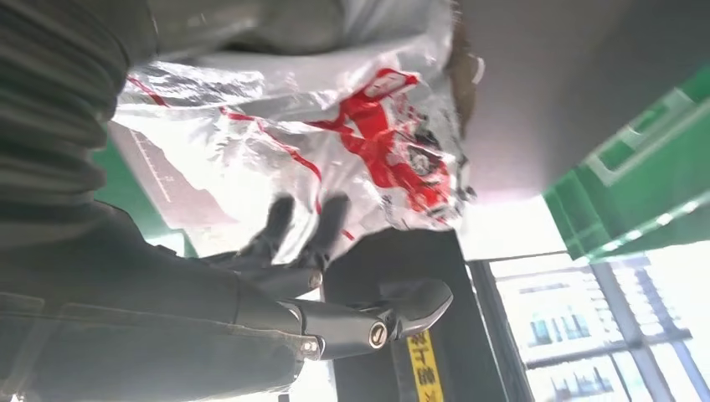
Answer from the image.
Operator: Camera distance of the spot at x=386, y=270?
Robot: 34.1 centimetres.
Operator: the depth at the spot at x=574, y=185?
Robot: 44.8 centimetres.
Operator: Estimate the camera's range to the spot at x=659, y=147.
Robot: 34.7 centimetres.
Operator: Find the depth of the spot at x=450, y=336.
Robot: 32.0 centimetres.
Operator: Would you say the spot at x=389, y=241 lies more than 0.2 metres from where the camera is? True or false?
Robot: True.
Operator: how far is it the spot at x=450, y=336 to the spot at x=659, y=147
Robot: 27.4 centimetres.
